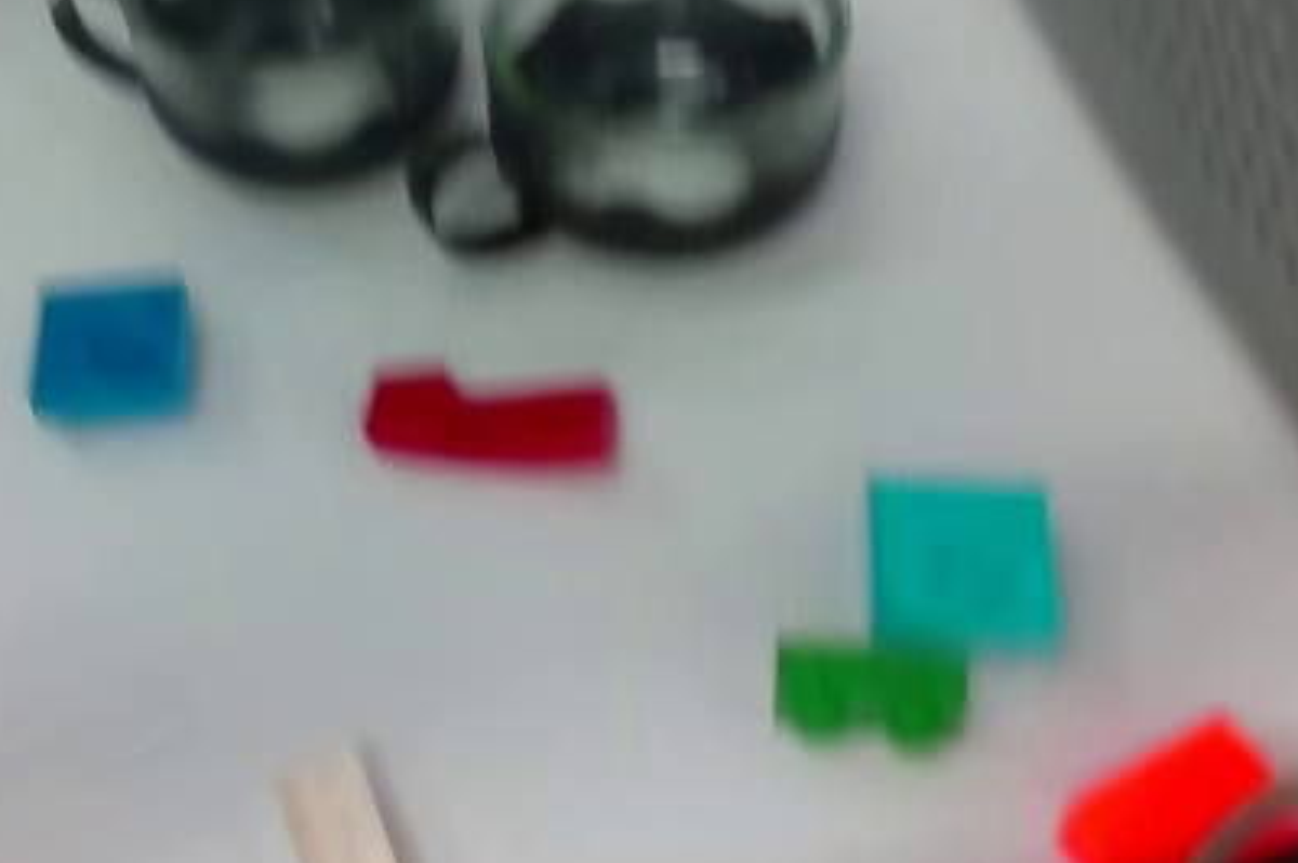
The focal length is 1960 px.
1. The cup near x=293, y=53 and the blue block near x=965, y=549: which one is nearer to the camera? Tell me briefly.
Going with the blue block.
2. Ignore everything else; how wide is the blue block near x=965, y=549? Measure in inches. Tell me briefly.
It measures about 1.2 inches.
